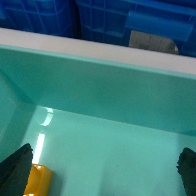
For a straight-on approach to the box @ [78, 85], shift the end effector 0.02 m left and 0.00 m up.
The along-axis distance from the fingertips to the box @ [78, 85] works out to 0.09 m.
